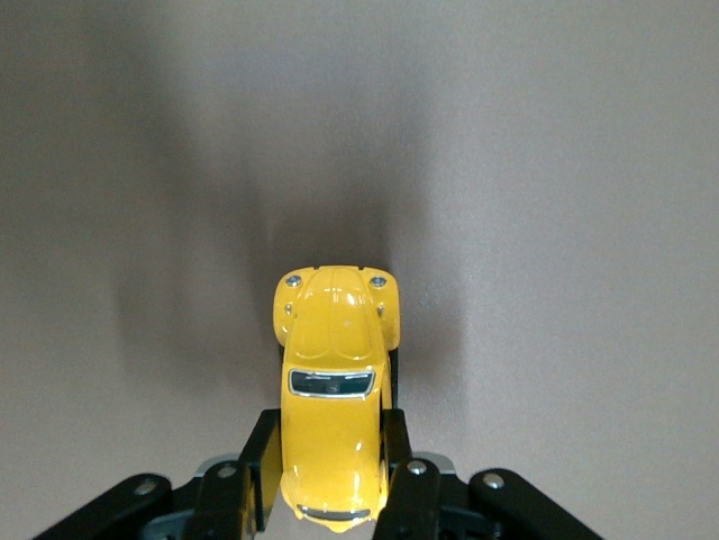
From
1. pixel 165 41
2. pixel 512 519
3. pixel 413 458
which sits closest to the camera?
pixel 512 519

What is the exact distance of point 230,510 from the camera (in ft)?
0.306

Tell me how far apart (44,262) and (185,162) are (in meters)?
0.069

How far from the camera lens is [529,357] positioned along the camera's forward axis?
172 mm

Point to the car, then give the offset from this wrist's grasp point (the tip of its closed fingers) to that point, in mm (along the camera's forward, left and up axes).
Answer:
(331,388), offset (-23, -1, 22)

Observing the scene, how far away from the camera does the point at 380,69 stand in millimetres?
161

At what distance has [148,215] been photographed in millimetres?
167

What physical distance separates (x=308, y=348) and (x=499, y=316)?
0.250 feet

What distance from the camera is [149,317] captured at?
171 mm

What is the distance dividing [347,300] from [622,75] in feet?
0.434

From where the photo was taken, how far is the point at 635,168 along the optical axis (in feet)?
0.539

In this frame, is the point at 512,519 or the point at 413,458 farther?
the point at 413,458

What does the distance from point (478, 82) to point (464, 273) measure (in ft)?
0.235

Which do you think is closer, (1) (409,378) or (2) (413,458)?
(2) (413,458)

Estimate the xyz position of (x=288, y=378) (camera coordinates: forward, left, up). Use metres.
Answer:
(0.144, 0.025, -0.035)

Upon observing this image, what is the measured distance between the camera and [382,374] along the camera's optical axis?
0.476 ft

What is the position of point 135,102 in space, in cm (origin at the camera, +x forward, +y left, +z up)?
(16.3, 8.6, 6.4)

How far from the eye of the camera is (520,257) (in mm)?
168
